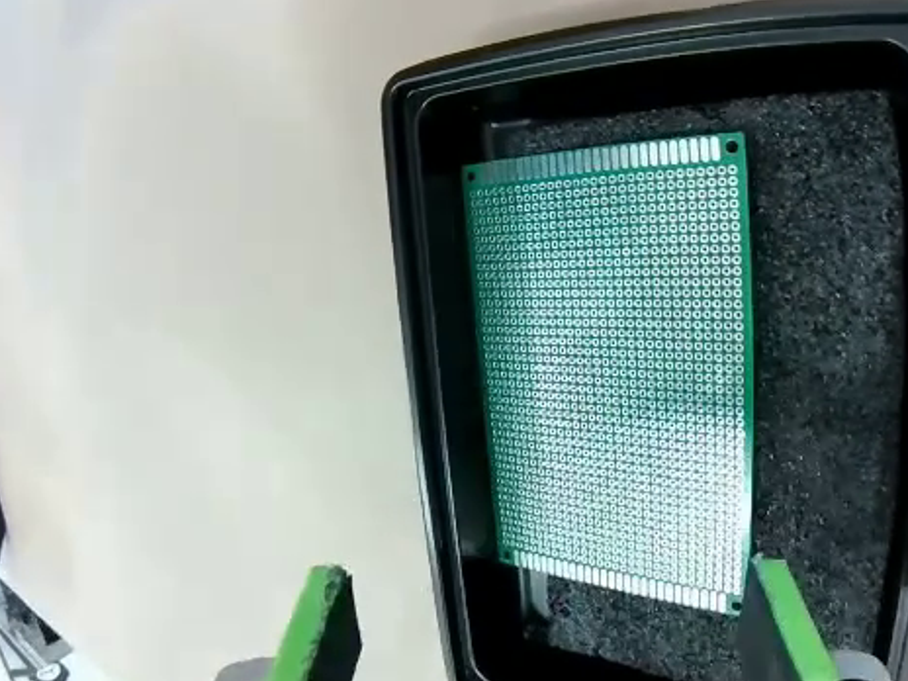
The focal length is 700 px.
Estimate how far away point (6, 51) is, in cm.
36.6
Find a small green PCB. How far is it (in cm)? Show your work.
Position in the image: (611, 280)
Edge pixels: (604, 148), (622, 590)
Size in pixels = √((622 − 604)² + (590 − 148)²) = 442 px
Actual size ≈ 11.9 cm
Distance from the camera = focal length × actual size ÷ size in pixels = 700 × 11.9 ÷ 442 = 18.8 cm
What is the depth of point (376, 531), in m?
0.253
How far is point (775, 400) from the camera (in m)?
0.160
